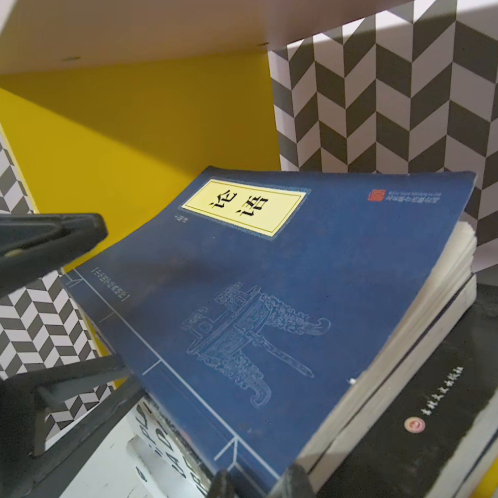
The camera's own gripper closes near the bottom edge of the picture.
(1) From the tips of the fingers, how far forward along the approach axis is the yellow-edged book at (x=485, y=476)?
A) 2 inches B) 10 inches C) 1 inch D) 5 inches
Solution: C
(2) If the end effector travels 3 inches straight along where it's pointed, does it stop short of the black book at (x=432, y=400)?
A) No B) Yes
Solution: A
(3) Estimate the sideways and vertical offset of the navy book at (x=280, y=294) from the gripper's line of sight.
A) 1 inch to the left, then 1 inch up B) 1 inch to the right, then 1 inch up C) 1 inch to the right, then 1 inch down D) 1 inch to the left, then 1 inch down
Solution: B
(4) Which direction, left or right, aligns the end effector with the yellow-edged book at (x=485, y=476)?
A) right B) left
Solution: A
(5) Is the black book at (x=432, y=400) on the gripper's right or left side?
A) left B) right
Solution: B
